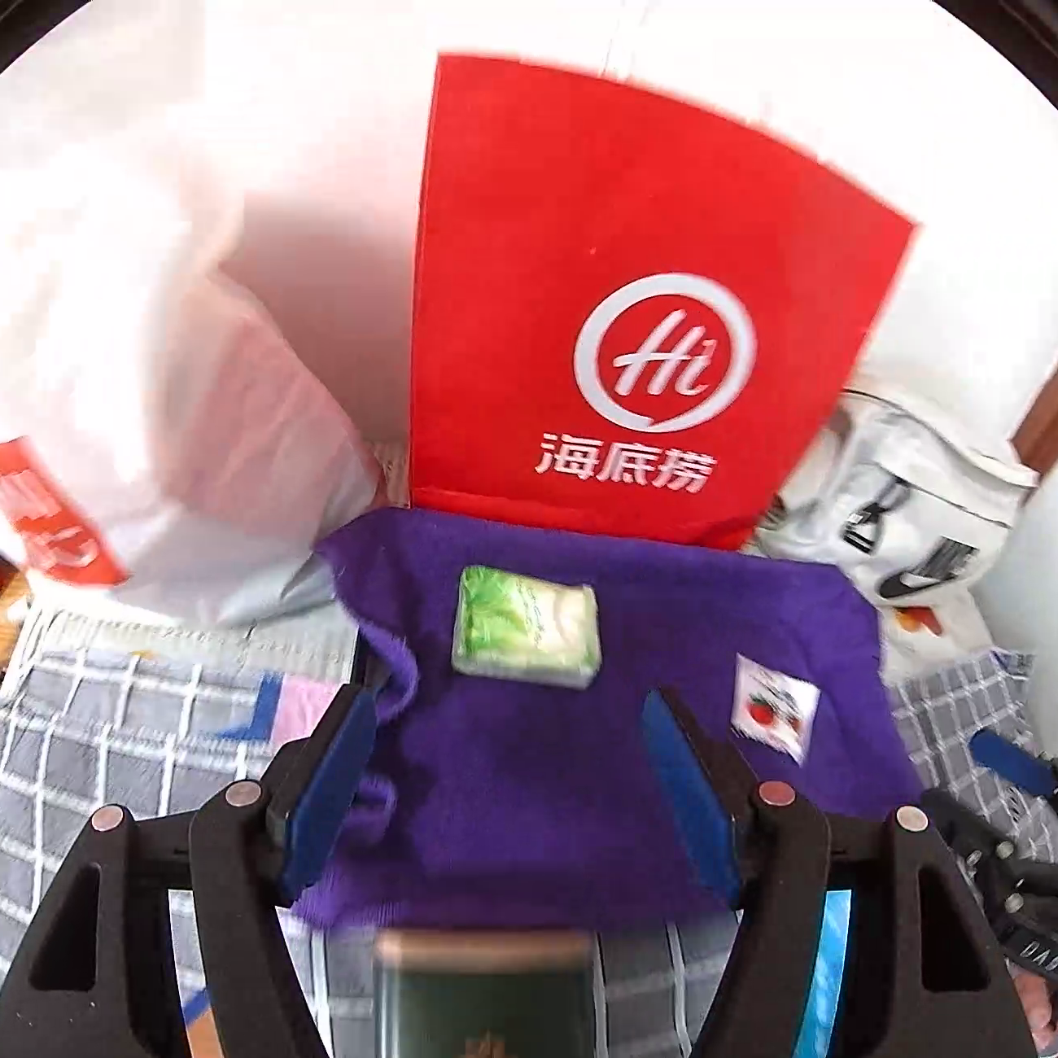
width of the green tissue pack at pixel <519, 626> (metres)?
It measures about 0.075 metres.
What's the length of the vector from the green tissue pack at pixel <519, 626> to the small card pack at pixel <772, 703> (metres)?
About 0.167 metres, straight-line.
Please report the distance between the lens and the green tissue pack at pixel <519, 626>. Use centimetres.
25.9 centimetres from the camera.
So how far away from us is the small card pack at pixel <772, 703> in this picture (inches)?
The camera is 10.7 inches from the small card pack at pixel <772, 703>.
